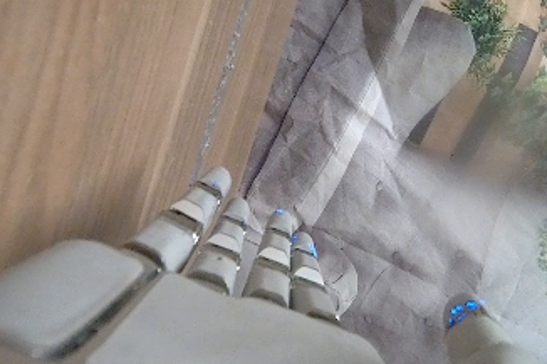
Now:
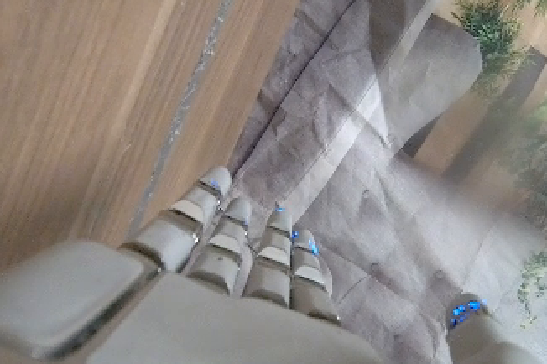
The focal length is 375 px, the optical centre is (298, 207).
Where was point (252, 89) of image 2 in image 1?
[261, 100]
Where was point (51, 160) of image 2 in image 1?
[121, 173]
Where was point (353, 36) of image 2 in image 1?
[348, 37]
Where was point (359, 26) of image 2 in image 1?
[354, 27]
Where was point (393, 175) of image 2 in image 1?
[403, 164]
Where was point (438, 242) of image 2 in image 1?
[454, 223]
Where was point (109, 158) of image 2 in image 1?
[160, 171]
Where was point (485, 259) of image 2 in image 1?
[502, 233]
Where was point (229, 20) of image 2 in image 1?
[243, 35]
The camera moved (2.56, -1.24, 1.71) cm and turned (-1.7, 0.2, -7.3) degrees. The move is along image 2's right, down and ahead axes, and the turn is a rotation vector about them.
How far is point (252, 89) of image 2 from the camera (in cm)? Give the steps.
Match in image 1: (261, 100)
Lens distortion: small, but non-square pixels can throw off triangulation
Depth: about 48.4 cm
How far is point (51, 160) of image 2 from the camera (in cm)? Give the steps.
Match in image 1: (121, 173)
Lens distortion: small
With the camera's turn undone = (121, 173) rotated by (1.7, -0.2, 7.3) degrees = (125, 139)
Parallax in x = 125 - 51 = 74 px
Pixels from centre = 125 - 298 = -173 px
Depth = (focal length * move right - pixels from centre * move ahead) / parallax = (375 * 2.56 - (-173) * 1.71) / 74 = (960 - (-295.83)) / 74 = 1255.83 / 74 = 17.0 cm
